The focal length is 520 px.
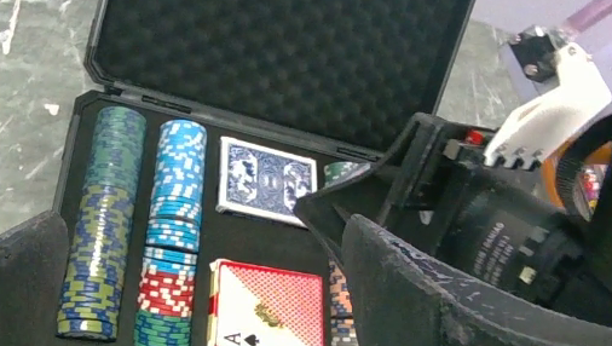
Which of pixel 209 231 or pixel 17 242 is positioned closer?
pixel 17 242

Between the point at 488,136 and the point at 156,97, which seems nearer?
the point at 488,136

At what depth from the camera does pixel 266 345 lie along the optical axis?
0.378 meters

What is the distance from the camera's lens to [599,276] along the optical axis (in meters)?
0.226

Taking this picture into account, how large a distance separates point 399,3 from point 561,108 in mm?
269

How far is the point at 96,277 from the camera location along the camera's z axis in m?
0.327

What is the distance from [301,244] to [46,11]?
32.1cm

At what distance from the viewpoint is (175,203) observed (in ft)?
1.231

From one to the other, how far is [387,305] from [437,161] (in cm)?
17.3

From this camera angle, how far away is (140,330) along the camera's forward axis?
0.338 m

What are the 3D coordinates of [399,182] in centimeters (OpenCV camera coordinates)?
(4.7, 0.5, 27.9)

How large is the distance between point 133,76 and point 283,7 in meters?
0.147

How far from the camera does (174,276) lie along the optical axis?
0.356 meters

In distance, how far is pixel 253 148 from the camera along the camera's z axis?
445 mm

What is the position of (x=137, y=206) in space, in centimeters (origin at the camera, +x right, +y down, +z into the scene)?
(-12.6, 2.5, 37.8)

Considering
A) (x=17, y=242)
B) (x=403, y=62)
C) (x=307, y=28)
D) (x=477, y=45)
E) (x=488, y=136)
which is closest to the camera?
(x=17, y=242)

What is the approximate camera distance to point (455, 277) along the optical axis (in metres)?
0.104

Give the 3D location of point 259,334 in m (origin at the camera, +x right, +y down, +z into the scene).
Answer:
(-0.035, 0.116, 0.378)

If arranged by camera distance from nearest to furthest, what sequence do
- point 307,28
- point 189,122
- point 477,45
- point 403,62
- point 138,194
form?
point 138,194 → point 189,122 → point 307,28 → point 403,62 → point 477,45

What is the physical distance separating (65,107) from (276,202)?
0.202 m

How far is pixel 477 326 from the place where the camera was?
0.254ft

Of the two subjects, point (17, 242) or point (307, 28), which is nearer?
point (17, 242)

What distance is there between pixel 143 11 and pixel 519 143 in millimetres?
298
